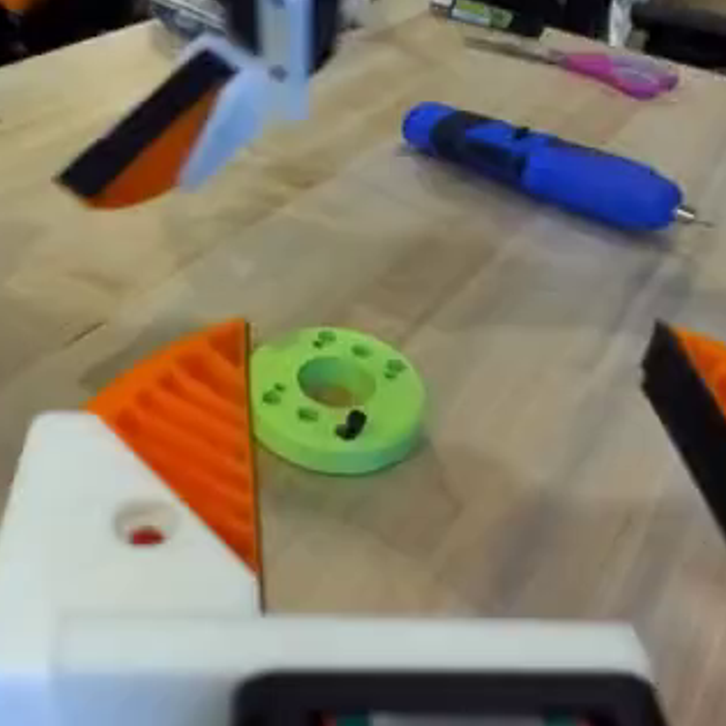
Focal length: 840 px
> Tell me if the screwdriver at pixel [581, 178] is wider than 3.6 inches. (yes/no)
No.
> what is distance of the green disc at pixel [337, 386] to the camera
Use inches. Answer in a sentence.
In camera coordinates, the green disc at pixel [337, 386] has a depth of 16.8 inches.
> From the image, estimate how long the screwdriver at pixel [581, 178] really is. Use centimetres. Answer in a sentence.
Based on the photo, the length of the screwdriver at pixel [581, 178] is estimated at 22.5 centimetres.
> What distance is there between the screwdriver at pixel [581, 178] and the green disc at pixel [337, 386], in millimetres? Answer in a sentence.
Measured in 3D, the distance from the screwdriver at pixel [581, 178] to the green disc at pixel [337, 386] is 269 millimetres.
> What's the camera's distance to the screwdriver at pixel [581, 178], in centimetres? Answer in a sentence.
Along the camera's viewing axis, the screwdriver at pixel [581, 178] is 57.6 centimetres out.
